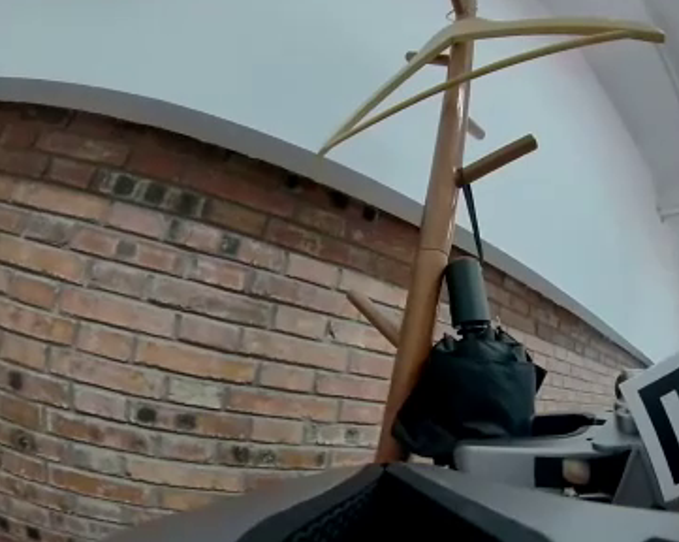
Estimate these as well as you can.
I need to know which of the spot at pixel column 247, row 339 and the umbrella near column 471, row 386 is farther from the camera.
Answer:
the spot at pixel column 247, row 339
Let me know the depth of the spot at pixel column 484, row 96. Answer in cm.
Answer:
around 72.4 cm
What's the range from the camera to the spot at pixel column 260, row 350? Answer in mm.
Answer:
around 547 mm
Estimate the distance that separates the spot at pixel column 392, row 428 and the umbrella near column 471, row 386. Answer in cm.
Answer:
around 8.2 cm
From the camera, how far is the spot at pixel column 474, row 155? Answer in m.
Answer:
around 0.662 m
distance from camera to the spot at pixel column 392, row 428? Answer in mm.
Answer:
around 214 mm
